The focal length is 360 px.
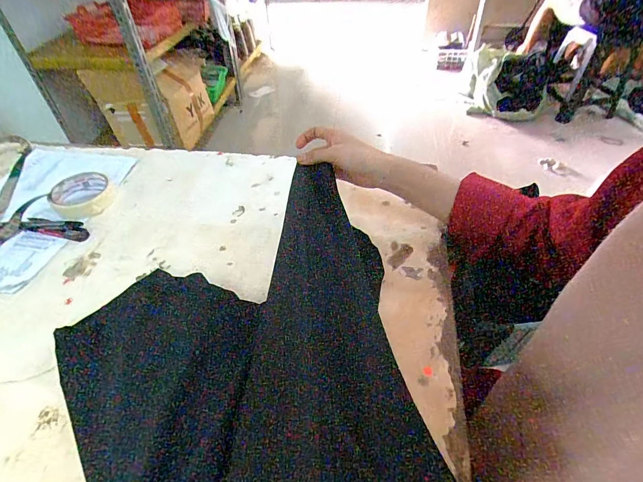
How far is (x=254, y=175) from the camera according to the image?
579mm

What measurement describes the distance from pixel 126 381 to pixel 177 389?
0.172 ft

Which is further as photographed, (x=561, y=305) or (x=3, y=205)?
(x=3, y=205)

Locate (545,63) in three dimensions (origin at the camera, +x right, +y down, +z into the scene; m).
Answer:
(1.267, -1.009, 2.022)

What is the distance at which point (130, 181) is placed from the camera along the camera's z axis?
1.849 ft

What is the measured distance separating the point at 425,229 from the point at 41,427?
0.47 meters

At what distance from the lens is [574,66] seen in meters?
2.05

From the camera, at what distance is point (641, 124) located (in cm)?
195.7

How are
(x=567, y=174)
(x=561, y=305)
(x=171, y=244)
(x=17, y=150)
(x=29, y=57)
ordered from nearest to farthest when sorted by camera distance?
1. (x=561, y=305)
2. (x=171, y=244)
3. (x=17, y=150)
4. (x=29, y=57)
5. (x=567, y=174)

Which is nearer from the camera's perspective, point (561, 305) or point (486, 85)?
point (561, 305)

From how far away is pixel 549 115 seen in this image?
2026 mm

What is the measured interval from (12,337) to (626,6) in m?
2.67

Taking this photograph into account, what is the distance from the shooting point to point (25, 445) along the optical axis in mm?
323

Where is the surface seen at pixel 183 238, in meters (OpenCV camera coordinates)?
(-0.190, -0.003, 0.492)

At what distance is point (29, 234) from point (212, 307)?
0.33 m

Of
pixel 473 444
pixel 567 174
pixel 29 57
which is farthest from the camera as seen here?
pixel 567 174

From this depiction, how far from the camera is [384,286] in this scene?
0.43 m

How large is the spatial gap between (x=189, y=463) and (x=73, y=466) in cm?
9.8

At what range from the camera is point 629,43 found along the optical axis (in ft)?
6.15

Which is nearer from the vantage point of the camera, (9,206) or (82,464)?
(82,464)

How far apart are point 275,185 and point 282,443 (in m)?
0.36

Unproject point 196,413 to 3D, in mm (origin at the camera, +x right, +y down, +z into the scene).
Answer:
(-119, 163, 338)

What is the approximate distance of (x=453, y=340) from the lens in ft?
1.25
